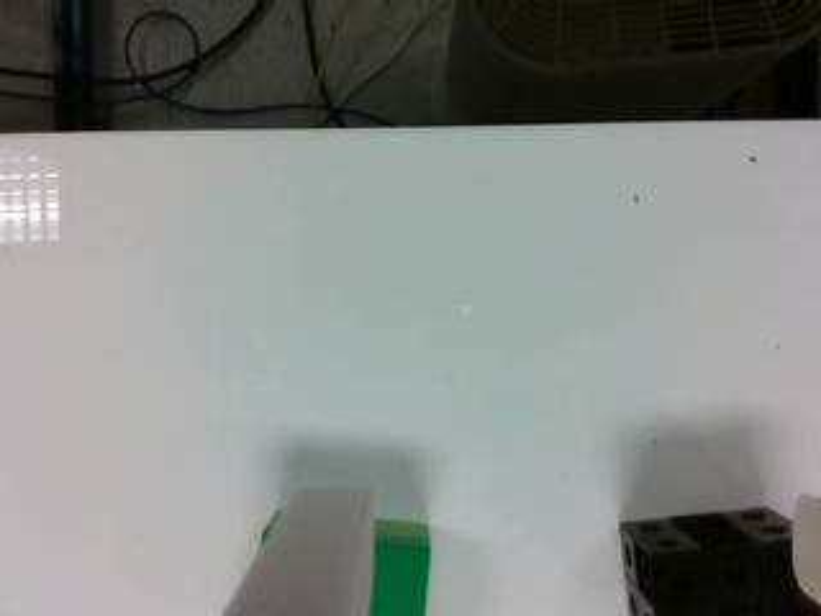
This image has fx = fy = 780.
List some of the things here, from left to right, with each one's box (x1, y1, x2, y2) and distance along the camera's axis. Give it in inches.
- black cable: [0, 0, 267, 87]; 48.1 in
- green block: [262, 511, 431, 616]; 10.9 in
- black block with holes: [621, 508, 821, 616]; 10.5 in

